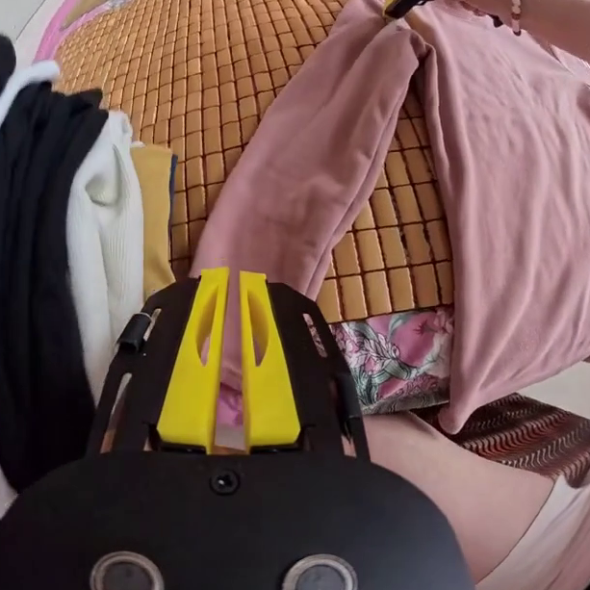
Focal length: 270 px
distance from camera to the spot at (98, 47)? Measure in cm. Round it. 29
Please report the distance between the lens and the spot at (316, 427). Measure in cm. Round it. 7
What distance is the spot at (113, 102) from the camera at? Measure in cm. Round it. 27
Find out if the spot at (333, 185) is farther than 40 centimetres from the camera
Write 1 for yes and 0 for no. 0
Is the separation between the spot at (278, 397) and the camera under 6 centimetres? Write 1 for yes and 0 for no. 0
